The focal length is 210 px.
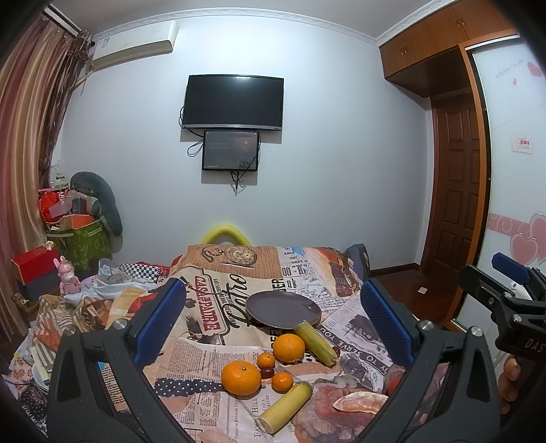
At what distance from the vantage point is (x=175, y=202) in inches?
56.62

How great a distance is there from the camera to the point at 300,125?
4.916 feet

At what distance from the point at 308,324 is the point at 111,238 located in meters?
1.736

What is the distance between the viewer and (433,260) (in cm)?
174.8

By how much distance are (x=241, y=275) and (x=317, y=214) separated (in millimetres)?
1111

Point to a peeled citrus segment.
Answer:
(359,402)

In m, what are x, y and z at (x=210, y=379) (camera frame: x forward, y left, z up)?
(0.272, 0.109, -0.276)

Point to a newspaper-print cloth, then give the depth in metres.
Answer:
(217, 296), 0.553 metres

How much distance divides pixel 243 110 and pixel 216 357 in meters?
1.449

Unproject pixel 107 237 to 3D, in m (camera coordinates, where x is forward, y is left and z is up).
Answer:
(1.281, 1.322, -0.143)

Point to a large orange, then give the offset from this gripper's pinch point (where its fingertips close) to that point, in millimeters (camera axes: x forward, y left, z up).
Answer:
(288, 347), offset (213, -28, -207)

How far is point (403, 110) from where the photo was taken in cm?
163.3

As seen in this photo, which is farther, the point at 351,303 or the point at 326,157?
the point at 326,157

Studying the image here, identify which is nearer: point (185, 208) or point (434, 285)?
point (185, 208)

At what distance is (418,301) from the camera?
1.417m

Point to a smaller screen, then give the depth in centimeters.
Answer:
[230,151], 137.0 centimeters

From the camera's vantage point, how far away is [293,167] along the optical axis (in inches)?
61.27

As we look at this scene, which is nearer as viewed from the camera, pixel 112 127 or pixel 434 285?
pixel 112 127

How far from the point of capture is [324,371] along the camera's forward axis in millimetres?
316

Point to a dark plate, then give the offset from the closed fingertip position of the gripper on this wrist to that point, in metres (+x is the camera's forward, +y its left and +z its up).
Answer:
[283, 309], offset (0.389, -0.025, -0.203)

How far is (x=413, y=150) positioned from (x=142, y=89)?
2.567 m

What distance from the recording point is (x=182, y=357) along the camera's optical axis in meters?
0.309

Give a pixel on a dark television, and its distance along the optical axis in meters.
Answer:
(233, 102), 1.309 meters
